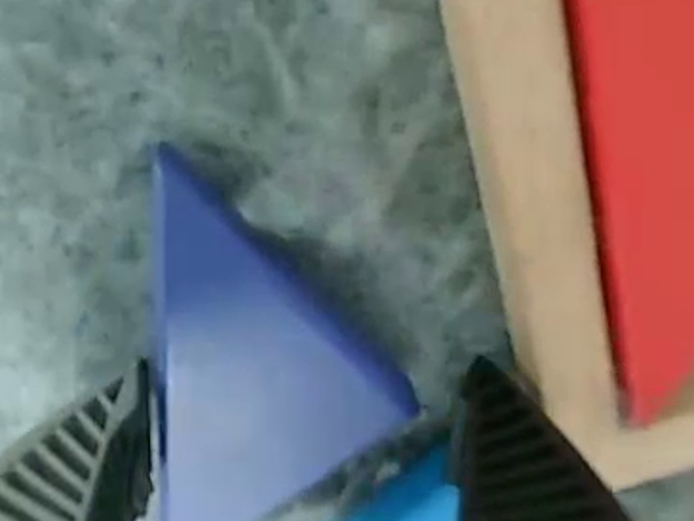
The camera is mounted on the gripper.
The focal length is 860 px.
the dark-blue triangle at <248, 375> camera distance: 10.5 cm
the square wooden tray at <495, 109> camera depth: 9.7 cm
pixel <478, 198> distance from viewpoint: 11.2 cm
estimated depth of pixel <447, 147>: 10.8 cm
